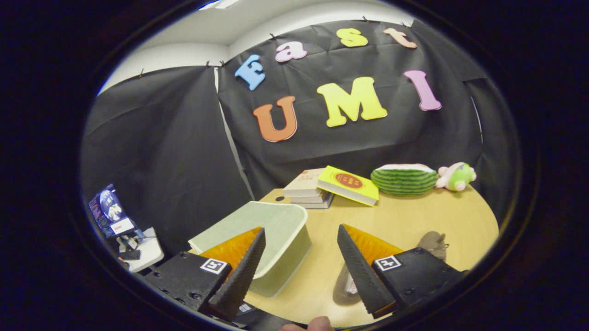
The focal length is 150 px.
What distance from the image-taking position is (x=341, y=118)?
0.75 m

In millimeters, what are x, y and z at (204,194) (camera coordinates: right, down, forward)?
(-687, 228, 900)

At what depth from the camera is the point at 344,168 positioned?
83.5cm

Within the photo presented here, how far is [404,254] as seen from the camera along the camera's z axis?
6.2 cm

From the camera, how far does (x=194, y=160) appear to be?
2.805 ft

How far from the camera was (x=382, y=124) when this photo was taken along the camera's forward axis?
673 mm

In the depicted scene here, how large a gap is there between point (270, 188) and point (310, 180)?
19.78 inches

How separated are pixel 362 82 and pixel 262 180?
1020 millimetres

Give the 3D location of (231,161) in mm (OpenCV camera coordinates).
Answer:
(-528, -51, 1076)

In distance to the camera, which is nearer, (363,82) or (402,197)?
(402,197)

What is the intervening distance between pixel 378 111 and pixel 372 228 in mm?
656

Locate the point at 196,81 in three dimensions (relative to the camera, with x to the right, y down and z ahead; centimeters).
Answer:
(-83.8, -80.4, 76.9)

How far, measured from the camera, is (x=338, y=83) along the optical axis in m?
0.68

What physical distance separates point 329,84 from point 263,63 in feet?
1.70

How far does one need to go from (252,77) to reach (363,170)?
3.388 ft

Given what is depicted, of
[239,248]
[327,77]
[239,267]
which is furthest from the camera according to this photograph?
[327,77]

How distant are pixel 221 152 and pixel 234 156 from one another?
0.12 meters

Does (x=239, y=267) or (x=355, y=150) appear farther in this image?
(x=355, y=150)

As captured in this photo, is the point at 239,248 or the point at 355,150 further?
the point at 355,150

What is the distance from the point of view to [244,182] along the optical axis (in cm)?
115.6

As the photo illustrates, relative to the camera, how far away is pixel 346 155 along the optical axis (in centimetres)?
80.5

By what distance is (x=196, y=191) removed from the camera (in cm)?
86.0

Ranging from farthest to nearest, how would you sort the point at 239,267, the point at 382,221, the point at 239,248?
the point at 382,221 → the point at 239,248 → the point at 239,267
